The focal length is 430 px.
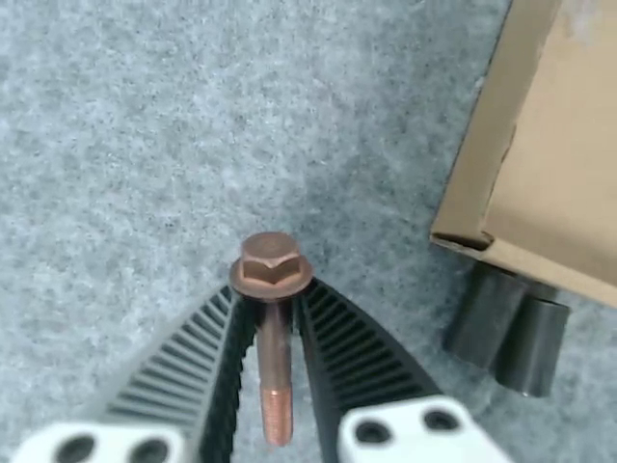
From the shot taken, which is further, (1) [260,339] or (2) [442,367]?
(2) [442,367]

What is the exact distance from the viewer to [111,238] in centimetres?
15.6

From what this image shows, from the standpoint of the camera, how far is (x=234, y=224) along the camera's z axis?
161mm

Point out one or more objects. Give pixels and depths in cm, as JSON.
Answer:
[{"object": "bolt", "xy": [273, 268], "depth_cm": 10.7}]

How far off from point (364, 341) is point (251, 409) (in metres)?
0.08

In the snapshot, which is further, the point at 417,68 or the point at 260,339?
the point at 417,68

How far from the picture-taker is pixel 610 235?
178 mm

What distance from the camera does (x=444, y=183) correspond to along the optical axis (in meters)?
0.17

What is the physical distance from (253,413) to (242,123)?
107 mm

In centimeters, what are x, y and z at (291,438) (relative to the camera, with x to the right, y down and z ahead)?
(-0.6, 7.6, 16.3)

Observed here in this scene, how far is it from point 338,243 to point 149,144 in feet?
0.26

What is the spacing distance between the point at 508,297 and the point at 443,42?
0.10m

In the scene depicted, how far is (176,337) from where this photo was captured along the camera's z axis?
0.319ft

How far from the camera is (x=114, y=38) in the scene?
15.7 centimetres

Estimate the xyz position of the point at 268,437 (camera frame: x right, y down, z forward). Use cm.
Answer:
(-1.3, 6.8, 14.8)

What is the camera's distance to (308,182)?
163mm

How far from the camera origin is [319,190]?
0.16 m

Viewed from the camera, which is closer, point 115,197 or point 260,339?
point 260,339
